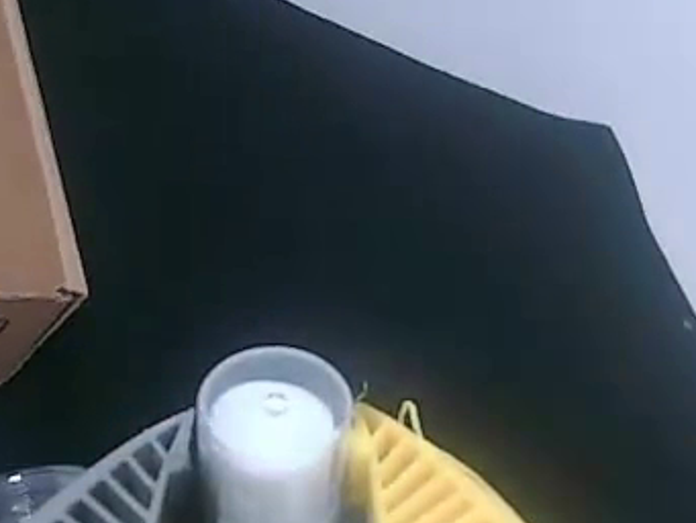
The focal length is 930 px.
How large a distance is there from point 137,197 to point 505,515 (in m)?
0.301

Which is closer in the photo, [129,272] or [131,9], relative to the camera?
[129,272]

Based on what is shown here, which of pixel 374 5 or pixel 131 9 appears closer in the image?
pixel 131 9

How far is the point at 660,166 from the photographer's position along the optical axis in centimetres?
69.2

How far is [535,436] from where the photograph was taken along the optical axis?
0.463 meters

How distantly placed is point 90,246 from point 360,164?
0.649ft

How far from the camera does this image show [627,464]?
50.4cm

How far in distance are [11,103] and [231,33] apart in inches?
8.61

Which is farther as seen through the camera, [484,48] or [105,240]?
[484,48]

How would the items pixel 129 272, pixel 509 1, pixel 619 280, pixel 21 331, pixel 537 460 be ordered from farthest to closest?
pixel 509 1 > pixel 619 280 > pixel 537 460 > pixel 129 272 > pixel 21 331

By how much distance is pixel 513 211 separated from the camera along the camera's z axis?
1.948ft

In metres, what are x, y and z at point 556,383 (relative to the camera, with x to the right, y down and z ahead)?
(0.113, 0.066, 0.505)

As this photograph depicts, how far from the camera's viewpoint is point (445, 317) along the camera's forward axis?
1.558ft

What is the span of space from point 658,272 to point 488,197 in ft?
0.607

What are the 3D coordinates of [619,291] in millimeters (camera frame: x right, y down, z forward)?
(183, 20, 628)

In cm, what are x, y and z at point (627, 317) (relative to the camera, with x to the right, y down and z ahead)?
(18.4, 3.7, 61.3)

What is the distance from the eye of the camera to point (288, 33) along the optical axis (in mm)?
543

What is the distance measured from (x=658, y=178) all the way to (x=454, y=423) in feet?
1.148

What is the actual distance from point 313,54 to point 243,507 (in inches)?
18.00

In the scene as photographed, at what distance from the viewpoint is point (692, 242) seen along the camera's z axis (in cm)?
66.9

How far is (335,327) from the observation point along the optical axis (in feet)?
1.351

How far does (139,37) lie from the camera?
0.448 metres

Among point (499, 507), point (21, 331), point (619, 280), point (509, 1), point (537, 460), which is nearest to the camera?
point (499, 507)
